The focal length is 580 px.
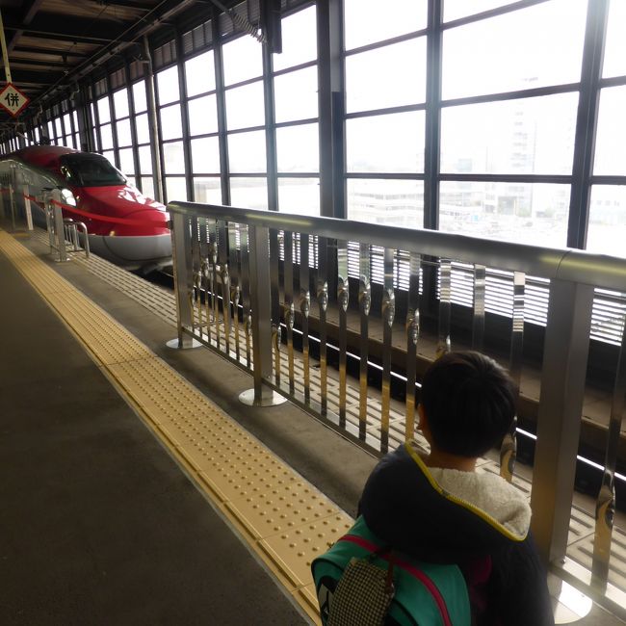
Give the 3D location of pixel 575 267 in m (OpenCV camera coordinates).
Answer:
(0.52, -0.09, 1.16)

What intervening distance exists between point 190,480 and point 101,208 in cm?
875

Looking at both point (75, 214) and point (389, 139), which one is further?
point (75, 214)

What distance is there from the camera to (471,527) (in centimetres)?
79

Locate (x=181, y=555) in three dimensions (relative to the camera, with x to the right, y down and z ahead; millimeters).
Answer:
(-362, 668, 1601)

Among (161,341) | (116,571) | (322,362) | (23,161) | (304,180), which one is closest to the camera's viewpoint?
(116,571)

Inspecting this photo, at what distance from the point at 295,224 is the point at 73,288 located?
12.6 feet

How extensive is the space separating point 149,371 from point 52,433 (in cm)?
76

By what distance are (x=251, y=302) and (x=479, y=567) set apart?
187cm

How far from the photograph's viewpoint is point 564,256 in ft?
3.90

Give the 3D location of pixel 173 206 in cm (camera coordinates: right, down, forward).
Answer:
(-76, -58, 317)

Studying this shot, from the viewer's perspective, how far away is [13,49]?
14.5 m

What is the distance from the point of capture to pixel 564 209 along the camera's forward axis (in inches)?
201

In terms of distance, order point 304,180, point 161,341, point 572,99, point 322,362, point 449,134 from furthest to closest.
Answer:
point 304,180, point 449,134, point 572,99, point 161,341, point 322,362

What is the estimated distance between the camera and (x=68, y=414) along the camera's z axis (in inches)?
100

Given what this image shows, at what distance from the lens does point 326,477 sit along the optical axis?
6.68ft

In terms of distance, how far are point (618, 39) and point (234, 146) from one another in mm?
7219

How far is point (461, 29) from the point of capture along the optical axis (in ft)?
19.0

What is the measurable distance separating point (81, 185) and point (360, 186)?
5291 millimetres

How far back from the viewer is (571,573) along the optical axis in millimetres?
1323

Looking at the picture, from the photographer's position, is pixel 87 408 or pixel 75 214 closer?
pixel 87 408

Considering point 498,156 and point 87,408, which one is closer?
point 87,408

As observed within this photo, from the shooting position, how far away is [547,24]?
16.4ft
